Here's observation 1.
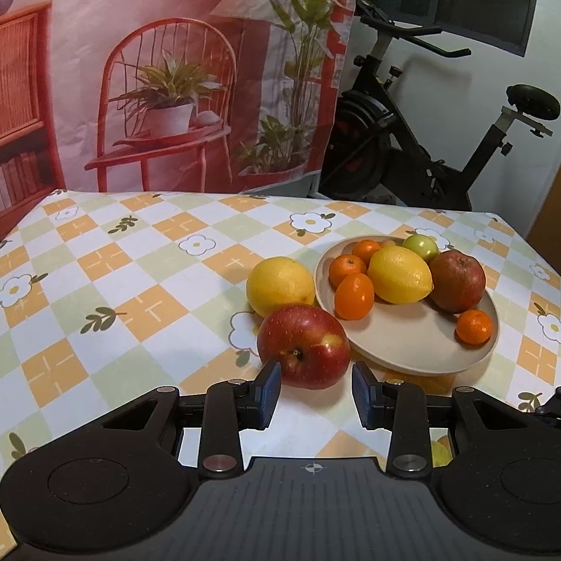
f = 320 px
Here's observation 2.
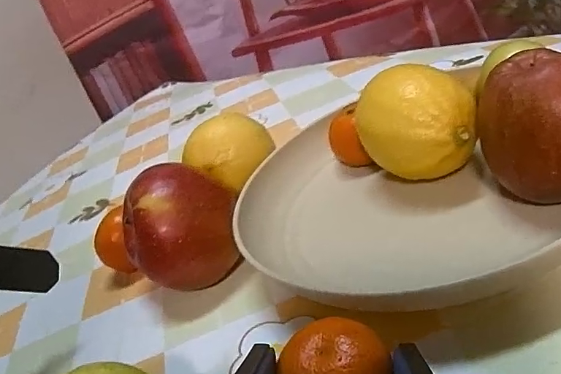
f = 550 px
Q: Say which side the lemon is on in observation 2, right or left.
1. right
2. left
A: 1
